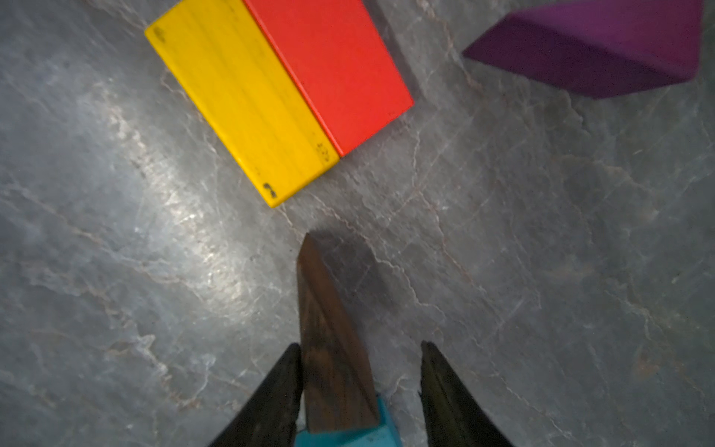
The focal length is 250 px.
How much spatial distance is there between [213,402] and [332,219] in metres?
0.09

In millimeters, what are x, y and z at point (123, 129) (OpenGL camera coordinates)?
(-82, 29, -88)

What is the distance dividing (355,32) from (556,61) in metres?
0.07

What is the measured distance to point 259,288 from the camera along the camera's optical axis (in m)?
0.10

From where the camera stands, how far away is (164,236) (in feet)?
0.32

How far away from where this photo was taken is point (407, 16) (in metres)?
0.09

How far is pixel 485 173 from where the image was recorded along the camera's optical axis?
105 mm

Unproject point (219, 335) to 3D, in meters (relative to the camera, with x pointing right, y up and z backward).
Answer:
(-0.058, -0.046, -0.106)

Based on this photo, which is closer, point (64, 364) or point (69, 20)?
point (69, 20)

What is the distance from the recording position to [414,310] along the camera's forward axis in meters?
0.11

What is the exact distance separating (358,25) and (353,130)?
29mm

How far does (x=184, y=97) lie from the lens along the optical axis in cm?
8.8

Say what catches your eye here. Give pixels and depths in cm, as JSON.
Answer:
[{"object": "yellow block", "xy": [240, 96], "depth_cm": 7.7}]

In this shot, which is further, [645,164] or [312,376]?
[645,164]

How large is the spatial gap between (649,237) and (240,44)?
0.19m

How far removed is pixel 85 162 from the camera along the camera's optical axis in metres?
0.09

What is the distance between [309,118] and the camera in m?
0.08
